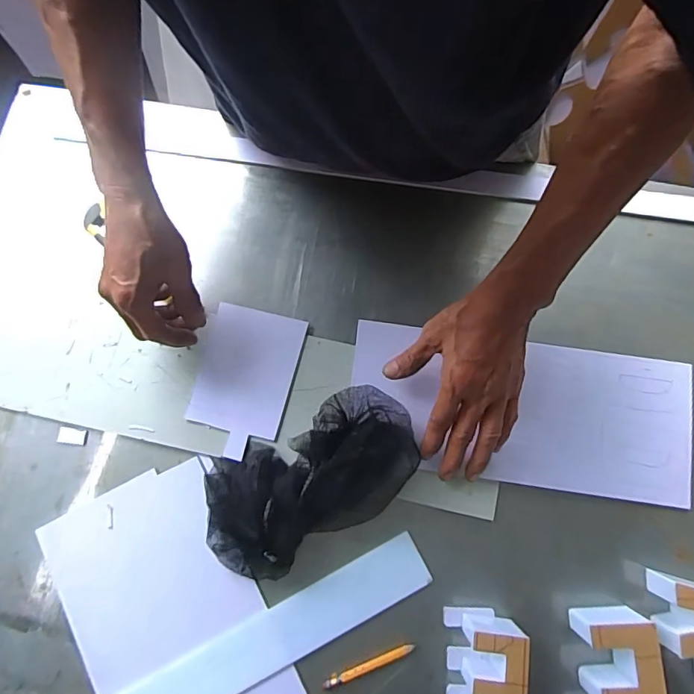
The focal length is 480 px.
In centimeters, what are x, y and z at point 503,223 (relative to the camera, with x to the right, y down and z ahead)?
(21.0, -16.6, 64.2)

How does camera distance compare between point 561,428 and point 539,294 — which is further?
point 561,428

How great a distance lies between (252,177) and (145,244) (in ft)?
0.637

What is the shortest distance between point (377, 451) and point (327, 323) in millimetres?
143

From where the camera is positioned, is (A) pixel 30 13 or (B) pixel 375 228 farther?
(A) pixel 30 13

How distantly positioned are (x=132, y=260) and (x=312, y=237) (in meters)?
0.198

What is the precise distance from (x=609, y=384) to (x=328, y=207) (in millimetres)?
341

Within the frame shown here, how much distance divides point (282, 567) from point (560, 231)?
372 millimetres

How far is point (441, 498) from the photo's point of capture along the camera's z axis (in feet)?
1.531

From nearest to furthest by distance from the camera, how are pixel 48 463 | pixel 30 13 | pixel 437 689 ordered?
1. pixel 437 689
2. pixel 48 463
3. pixel 30 13

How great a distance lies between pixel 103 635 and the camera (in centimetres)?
44.7

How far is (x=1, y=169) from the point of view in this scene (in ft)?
1.783

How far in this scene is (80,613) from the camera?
0.448 m

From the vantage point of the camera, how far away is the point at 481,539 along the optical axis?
45.9 centimetres

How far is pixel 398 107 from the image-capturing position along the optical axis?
29.5cm

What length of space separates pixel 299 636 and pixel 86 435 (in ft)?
0.935

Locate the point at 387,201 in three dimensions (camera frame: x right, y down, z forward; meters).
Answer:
(0.044, -0.156, 0.514)

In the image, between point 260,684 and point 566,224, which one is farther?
point 260,684

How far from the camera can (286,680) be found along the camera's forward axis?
1.439 feet

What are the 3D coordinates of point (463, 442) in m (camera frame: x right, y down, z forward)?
(0.104, 0.085, 0.426)

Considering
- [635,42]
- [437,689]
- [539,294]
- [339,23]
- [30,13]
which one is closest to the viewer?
[339,23]

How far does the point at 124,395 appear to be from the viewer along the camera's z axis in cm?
48.7

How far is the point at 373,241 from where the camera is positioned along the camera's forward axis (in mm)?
512
